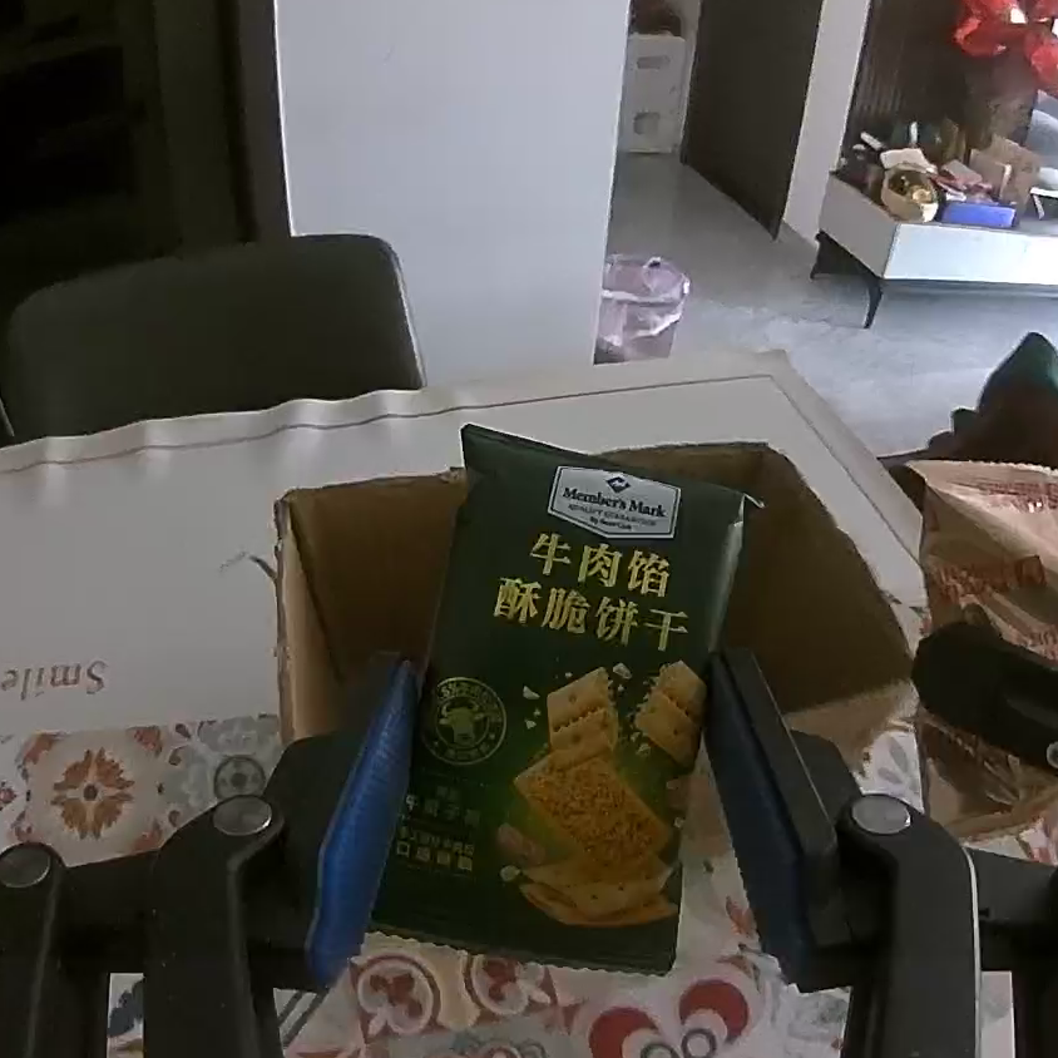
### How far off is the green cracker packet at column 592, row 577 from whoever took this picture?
11.7 cm

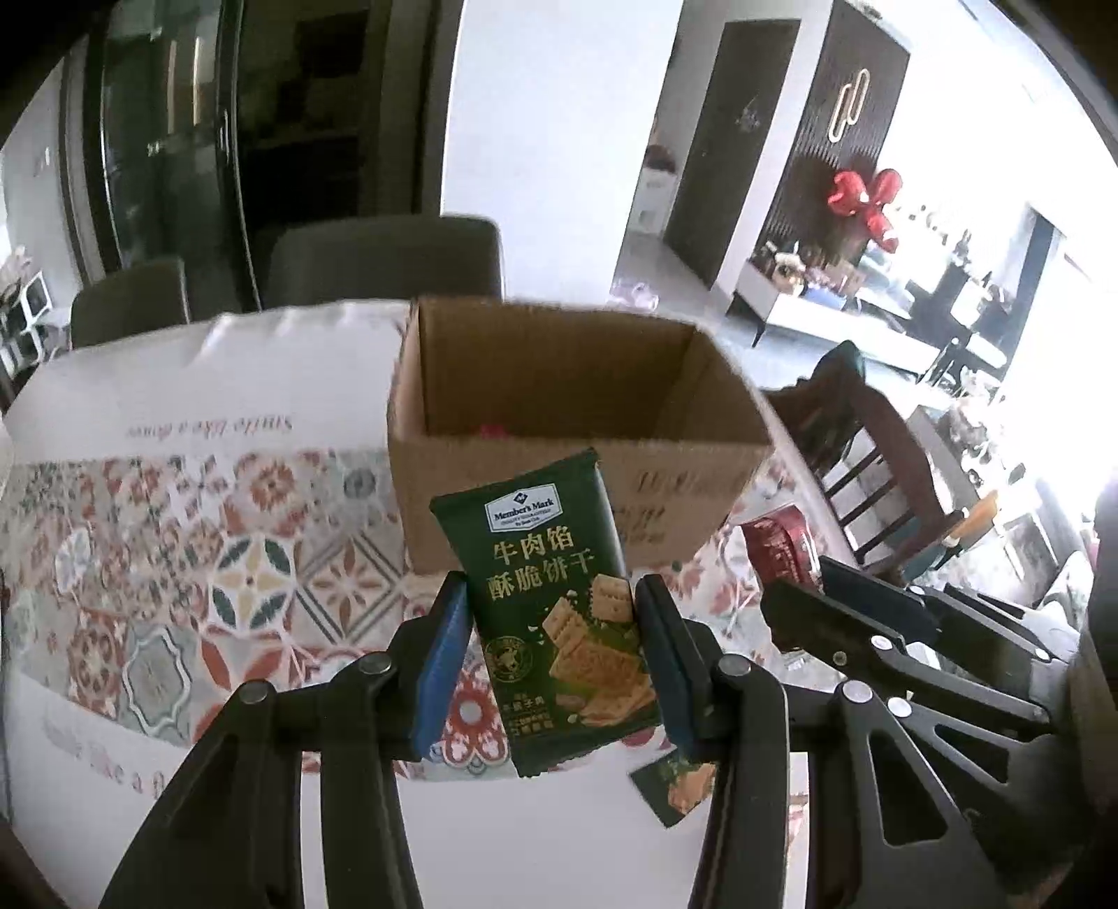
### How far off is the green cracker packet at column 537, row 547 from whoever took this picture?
10.8 cm

